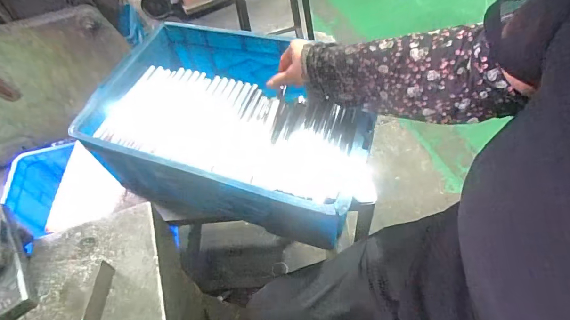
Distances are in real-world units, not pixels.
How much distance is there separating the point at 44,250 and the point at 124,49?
3.785ft

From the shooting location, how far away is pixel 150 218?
0.416 meters

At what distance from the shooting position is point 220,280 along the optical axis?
3.348 ft

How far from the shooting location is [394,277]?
437mm

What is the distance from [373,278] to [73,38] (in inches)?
52.21

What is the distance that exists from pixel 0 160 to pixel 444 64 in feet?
5.759

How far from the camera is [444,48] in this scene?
38.7 centimetres

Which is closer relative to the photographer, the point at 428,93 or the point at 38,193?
the point at 428,93

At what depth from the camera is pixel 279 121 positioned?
575 mm

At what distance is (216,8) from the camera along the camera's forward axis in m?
2.060

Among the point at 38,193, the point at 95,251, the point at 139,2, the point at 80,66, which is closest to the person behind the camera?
the point at 95,251

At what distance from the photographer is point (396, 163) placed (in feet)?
4.511

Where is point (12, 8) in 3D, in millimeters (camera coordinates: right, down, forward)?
(-907, -504, 1148)

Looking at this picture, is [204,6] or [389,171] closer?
[389,171]

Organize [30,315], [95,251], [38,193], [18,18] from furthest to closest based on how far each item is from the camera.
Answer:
[18,18], [38,193], [95,251], [30,315]

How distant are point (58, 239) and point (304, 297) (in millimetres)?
327

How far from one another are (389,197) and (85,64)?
1.267 m

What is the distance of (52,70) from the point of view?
4.285ft

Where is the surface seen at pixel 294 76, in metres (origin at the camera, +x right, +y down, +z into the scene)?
(0.015, -0.129, 0.534)

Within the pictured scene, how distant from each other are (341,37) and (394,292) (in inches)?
72.85

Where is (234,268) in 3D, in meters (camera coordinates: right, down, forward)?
(-0.172, 0.369, 1.173)

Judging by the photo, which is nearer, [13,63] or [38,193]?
[38,193]

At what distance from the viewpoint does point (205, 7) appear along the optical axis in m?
2.050
